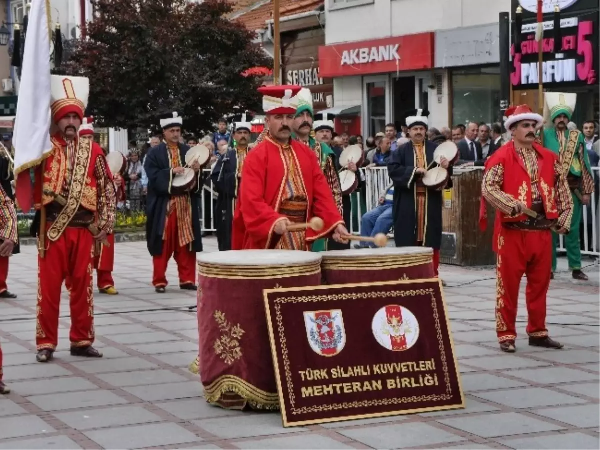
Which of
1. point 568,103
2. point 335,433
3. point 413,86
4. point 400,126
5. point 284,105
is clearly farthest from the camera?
point 413,86

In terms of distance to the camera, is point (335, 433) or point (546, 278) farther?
point (546, 278)

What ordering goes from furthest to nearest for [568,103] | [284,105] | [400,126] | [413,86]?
[413,86], [400,126], [568,103], [284,105]

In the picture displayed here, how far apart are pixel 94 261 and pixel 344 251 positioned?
5.40 meters

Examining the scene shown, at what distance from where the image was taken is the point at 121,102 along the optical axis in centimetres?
2280

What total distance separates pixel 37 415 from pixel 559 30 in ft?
41.4

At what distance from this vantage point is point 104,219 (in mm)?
8468

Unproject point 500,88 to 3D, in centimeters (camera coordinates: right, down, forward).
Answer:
(316, -216, 1953)

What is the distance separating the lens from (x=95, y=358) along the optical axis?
27.7ft

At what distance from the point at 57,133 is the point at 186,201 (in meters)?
4.21

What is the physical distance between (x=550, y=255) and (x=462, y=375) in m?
1.37

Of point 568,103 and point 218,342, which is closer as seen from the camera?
point 218,342

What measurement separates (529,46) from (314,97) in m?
7.31

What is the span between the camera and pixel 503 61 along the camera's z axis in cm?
1711

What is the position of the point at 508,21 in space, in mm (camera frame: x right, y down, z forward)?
(3037, -2964, 17985)

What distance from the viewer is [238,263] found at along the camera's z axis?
21.7ft

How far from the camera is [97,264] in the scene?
12039 mm

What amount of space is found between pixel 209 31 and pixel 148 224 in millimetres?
10671

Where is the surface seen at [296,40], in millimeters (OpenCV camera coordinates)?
(-75, -3967, 26547)

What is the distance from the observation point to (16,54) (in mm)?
17921

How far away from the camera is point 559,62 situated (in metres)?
18.6

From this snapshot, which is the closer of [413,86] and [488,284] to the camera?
[488,284]

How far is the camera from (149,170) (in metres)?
12.4
